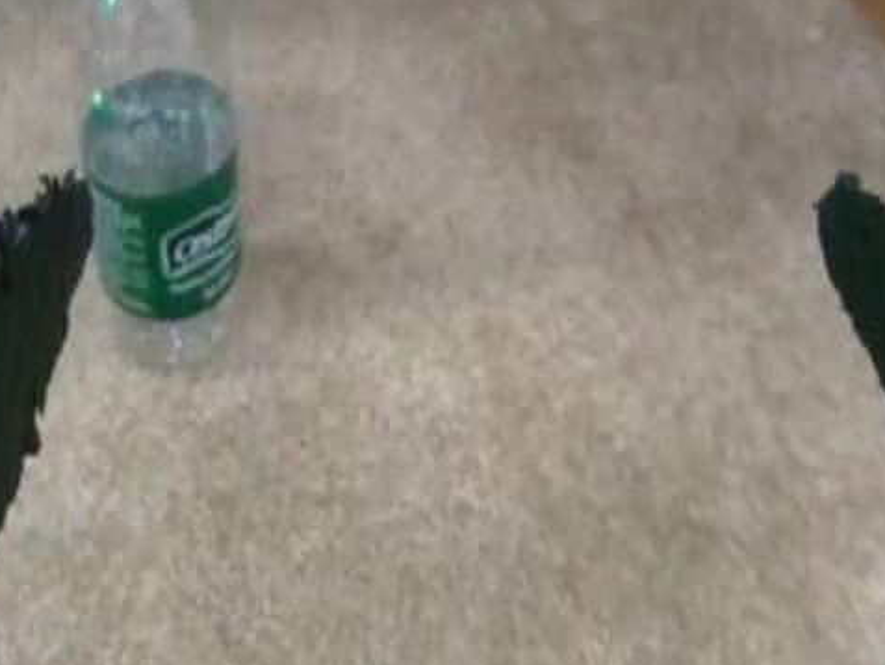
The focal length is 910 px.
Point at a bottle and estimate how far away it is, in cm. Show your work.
Location: (158, 132)
Edges: (88, 87), (225, 84)
Span in the image = √((225 - 88)² + (87 - 84)²) = 137 px
Real span ≈ 5.1 cm
Distance = focal length × real span / span in the image = 910 × 5.1 / 137 = 33.9 cm
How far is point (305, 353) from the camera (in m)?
0.416
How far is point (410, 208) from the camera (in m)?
0.469
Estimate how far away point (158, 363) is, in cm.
40.3
